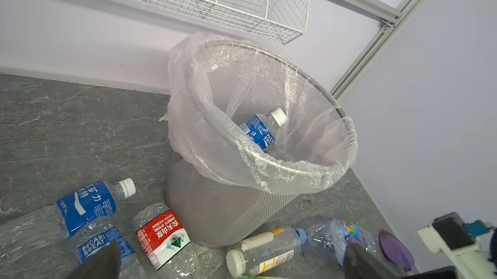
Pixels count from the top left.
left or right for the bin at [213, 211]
Left.
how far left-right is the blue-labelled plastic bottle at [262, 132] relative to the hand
7 cm to the right.
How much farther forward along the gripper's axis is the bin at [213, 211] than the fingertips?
20 cm.
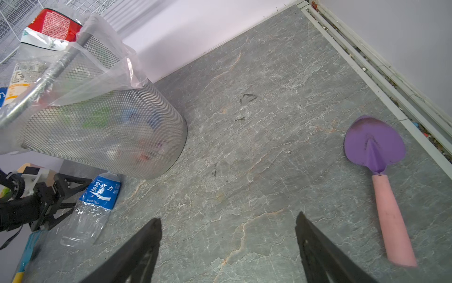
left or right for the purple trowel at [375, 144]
Right.
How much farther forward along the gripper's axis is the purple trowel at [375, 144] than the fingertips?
15 cm.
